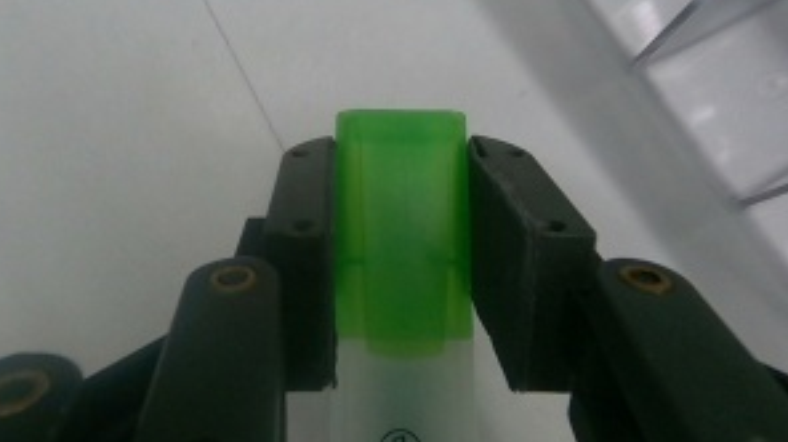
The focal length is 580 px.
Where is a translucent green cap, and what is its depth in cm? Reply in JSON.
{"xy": [400, 147], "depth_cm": 8.9}
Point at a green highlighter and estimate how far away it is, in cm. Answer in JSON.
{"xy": [403, 312], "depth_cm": 8.0}
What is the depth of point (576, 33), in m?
0.154
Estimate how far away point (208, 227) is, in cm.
14.1
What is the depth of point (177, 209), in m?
0.142
